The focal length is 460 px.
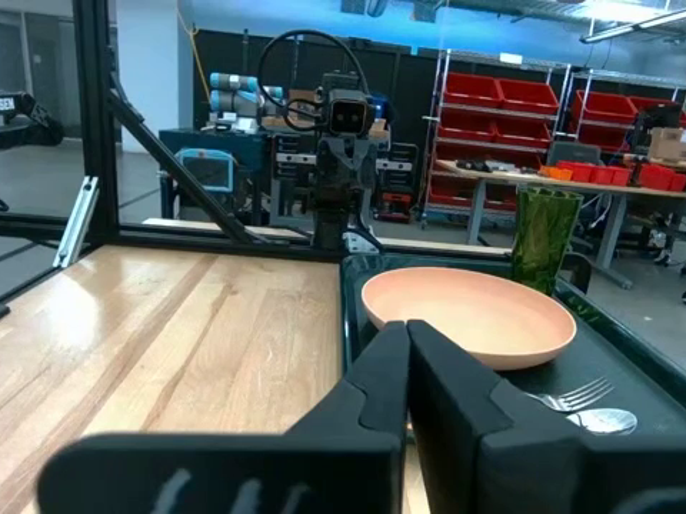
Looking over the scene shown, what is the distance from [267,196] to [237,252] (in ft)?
7.387

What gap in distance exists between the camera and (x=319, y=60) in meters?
4.005

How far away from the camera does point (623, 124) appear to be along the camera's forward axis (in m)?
3.624

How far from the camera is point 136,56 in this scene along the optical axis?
475.8cm

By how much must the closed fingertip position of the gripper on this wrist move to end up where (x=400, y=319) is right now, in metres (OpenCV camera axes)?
(0.054, 0.054, 0.433)

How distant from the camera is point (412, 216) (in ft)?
12.786

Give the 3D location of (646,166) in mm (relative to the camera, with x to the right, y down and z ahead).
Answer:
(2126, -635, 3142)

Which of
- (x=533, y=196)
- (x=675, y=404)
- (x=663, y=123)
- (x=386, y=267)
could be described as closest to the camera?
(x=675, y=404)

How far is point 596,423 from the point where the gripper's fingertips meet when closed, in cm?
34.7

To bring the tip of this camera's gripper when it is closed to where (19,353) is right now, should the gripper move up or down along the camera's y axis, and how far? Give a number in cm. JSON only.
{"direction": "down", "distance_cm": 6.6}

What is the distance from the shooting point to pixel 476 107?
11.926 feet

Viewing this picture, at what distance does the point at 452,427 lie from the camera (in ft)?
0.222

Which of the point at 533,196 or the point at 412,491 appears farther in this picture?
the point at 533,196

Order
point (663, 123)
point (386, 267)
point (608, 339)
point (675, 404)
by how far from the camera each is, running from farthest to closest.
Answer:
point (663, 123)
point (386, 267)
point (608, 339)
point (675, 404)

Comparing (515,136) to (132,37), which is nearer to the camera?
(515,136)

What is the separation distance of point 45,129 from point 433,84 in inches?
139.55

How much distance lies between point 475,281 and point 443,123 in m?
3.386

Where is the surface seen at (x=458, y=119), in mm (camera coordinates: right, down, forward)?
(940, -1124, 3738)

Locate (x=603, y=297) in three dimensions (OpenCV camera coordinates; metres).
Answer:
(1.710, 0.267, 2.959)

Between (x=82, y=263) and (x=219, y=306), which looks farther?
(x=82, y=263)

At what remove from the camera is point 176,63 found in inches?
188.11

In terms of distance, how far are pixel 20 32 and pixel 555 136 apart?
4.912 metres

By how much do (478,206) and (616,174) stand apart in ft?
3.123

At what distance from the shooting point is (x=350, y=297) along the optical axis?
573 millimetres

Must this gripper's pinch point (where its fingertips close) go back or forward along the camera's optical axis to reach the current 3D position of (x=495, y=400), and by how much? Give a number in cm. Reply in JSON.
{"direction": "back", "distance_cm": 4.3}

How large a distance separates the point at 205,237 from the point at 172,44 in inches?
188.42

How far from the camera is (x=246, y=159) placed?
259.1cm
